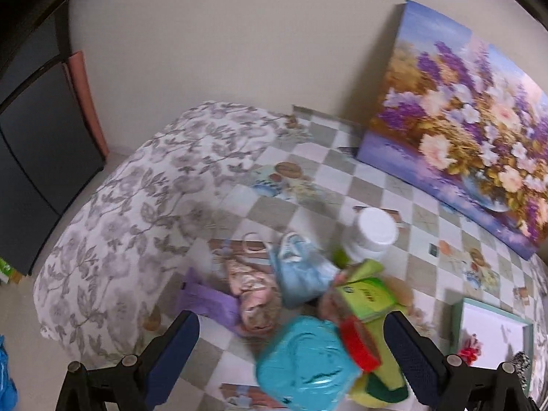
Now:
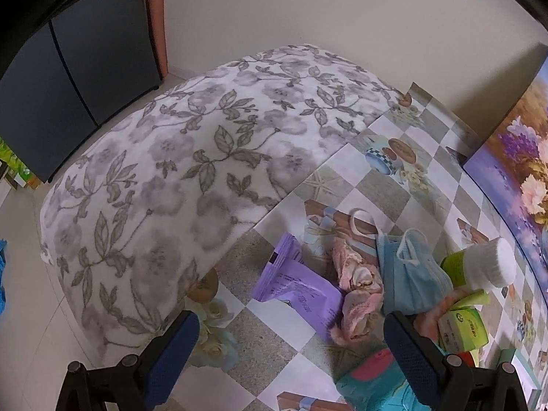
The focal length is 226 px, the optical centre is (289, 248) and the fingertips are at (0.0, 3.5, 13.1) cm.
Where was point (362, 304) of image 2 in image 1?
[245, 301]
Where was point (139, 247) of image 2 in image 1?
[108, 303]
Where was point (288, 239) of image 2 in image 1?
[189, 271]
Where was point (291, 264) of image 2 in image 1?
[192, 286]
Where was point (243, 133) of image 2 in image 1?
[160, 203]
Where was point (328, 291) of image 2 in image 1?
[222, 298]
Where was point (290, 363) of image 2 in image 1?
[221, 360]
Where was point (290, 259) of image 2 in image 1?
[192, 283]
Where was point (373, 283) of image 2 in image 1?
[255, 284]
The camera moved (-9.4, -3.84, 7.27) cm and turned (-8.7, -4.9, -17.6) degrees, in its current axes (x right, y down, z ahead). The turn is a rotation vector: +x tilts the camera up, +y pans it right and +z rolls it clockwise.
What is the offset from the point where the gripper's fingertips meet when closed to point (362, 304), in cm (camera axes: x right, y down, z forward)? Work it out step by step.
Match in image 1: (245, 301)
Lens distortion: small
Corrected for the turn = (245, 301) rotated by (8.7, 4.9, 17.6) degrees = (257, 254)
Shift in x = 257 - 362 = -105 px
Pixels from centre = 257 - 289 = -32 px
Depth = (focal length × move right - pixels from centre × move ahead) / shift = (226 × (-9.4) - (-32) × 7.27) / (-105) = (-2124.4 - (-232.64)) / (-105) = -1891.76 / (-105) = 18.0 cm
Right of the camera ≈ 6.1 cm
Down from the camera ≈ 4.7 cm
From the fingertips = (right, down, depth) - fingertips = (6.1, 4.7, 18.0) - (0.0, 3.5, 13.1) = (6.1, 1.2, 4.9) cm
Between the fingers? no
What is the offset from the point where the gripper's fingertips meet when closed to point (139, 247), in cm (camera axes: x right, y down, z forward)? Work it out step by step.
Match in image 1: (108, 303)
Lens distortion: large, but it mostly cancels out here
Corrected for the turn = (108, 303) rotated by (8.7, 4.9, 17.6) degrees = (136, 216)
Shift in y = 216 - 247 = -31 px
Pixels from centre = 216 - 248 = -32 px
Depth = (focal length × move down - pixels from centre × move ahead) / shift = (226 × (-3.84) - (-32) × 7.27) / (-31) = (-867.84 - (-232.64)) / (-31) = -635.2 / (-31) = 20.5 cm
Right of the camera ≈ -16.2 cm
Down from the camera ≈ -0.2 cm
From the fingertips = (right, down, depth) - fingertips = (-16.2, -0.2, 20.5) - (0.0, 3.5, 13.1) = (-16.2, -3.7, 7.4) cm
Between the fingers? no
